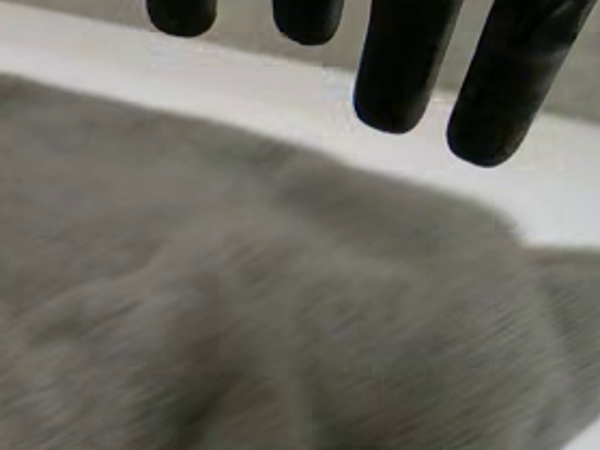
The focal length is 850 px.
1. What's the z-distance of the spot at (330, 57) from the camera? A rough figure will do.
Around 31 in
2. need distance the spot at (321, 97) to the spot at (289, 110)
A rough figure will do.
Around 2 in
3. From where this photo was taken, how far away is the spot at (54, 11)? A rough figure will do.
Around 35 in
